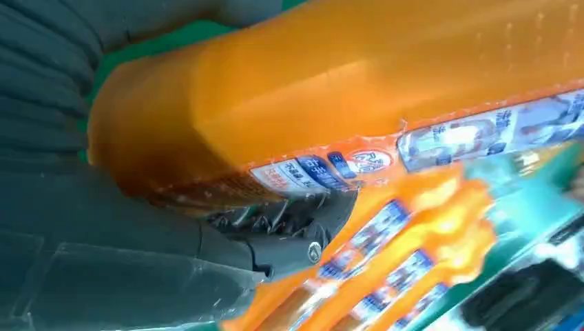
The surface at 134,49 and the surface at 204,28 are 4.0 centimeters apart.
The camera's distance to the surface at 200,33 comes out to 17.4 centimeters.
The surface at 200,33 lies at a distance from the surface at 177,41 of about 1.4 centimeters.
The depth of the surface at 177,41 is 17.1 centimeters.
